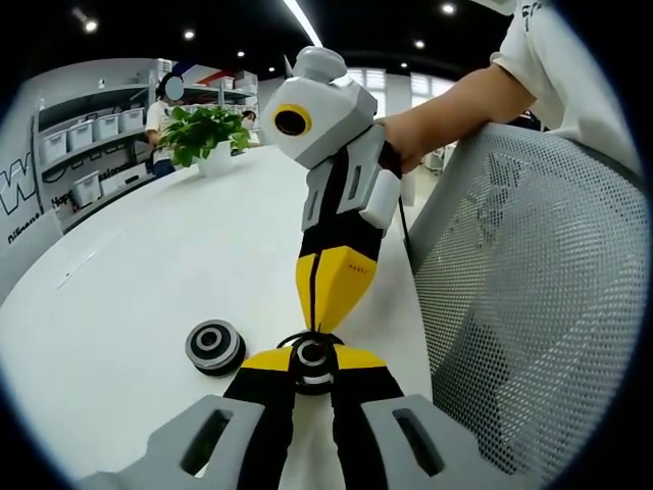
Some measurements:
Along the viewing direction, how far away is the potted plant seen at (203, 138)? Use centimetres.
Answer: around 60.5 cm
Range to pixel (213, 348)? Use centimetres.
Answer: around 11.9 cm
Can you measure the potted plant seen at (203, 138) to pixel (363, 207)? Use centimetres.
Answer: around 75.4 cm
pixel (363, 207) or pixel (362, 69) nearer to camera
Answer: pixel (363, 207)
Estimate the camera's range to pixel (264, 294). Use centimetres.
Answer: around 19.3 cm
What is the Euclidean distance between pixel (213, 348) and pixel (305, 340)? Use centimetres.
Answer: around 6.2 cm
Taking 10 cm as the threshold, is pixel (182, 259) beyond it from the camera?
Answer: yep
how about pixel (365, 286), is it farther than 6 cm from the camera
Answer: yep
